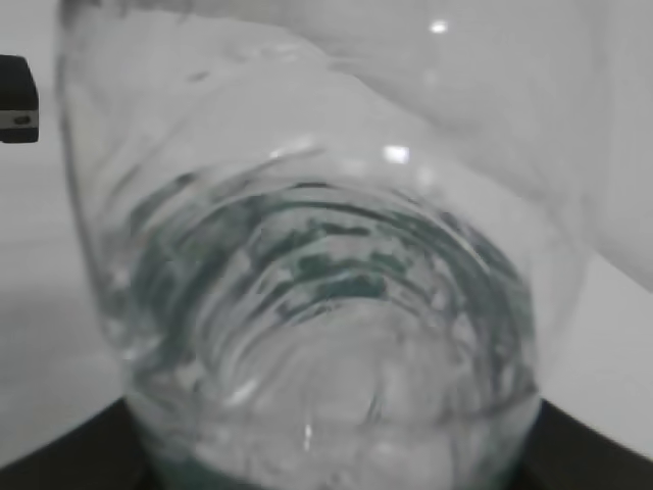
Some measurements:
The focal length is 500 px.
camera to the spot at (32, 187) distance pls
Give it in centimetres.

32.2 cm

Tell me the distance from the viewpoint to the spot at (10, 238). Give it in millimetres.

281 mm

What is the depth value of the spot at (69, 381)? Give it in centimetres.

21.0 cm

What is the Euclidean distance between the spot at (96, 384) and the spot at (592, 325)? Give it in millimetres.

292 mm

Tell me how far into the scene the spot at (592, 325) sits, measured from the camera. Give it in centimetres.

32.7 cm

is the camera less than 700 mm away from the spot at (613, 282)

Yes

